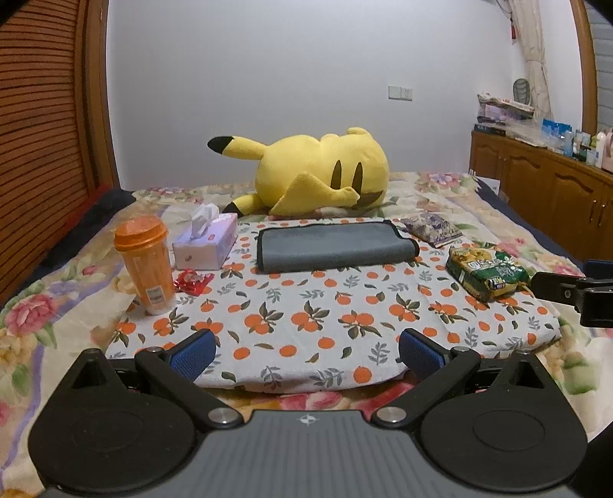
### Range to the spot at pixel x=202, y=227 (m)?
Maybe 0.486 metres.

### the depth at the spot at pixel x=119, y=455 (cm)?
3.8 centimetres from the camera.

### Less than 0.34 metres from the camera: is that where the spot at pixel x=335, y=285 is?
No.

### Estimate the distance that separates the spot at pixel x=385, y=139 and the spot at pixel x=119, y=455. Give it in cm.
Roughly 196.4 centimetres in a straight line.

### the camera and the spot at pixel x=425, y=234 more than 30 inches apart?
No.

